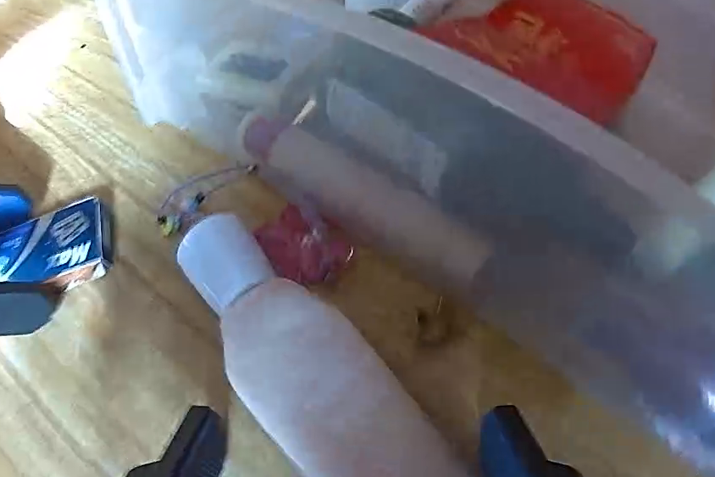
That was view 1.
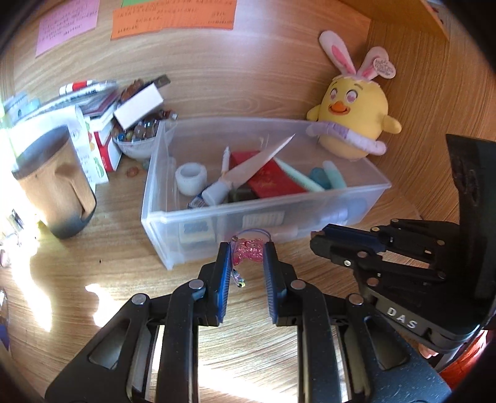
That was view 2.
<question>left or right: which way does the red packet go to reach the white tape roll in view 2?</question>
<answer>left</answer>
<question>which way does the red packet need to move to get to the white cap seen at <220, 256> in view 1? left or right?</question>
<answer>left</answer>
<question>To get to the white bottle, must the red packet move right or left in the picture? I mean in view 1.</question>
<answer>left</answer>
